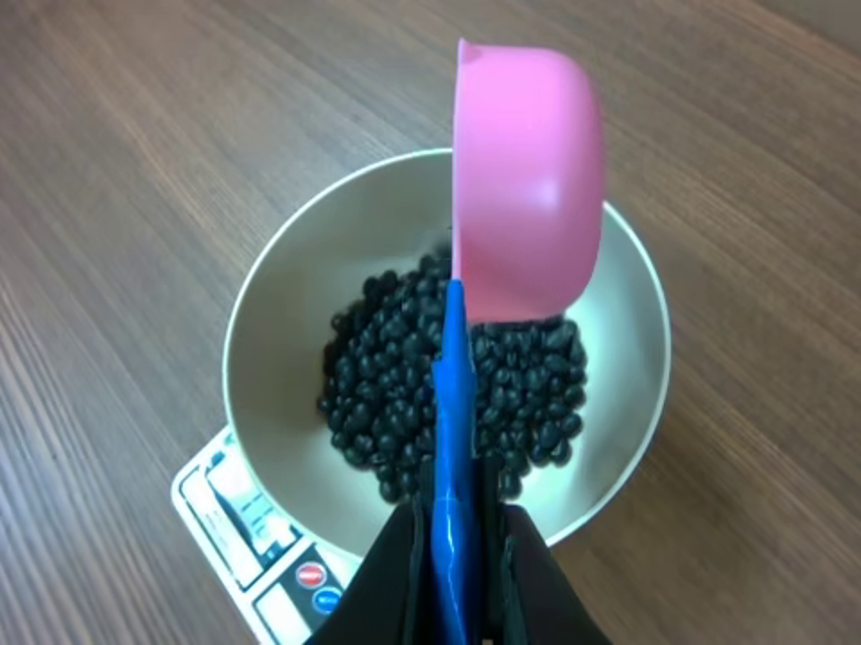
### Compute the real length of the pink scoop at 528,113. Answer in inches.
~2.7 inches

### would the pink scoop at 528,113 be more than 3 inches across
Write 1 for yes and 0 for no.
0

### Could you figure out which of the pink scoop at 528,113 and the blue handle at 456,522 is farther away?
the pink scoop

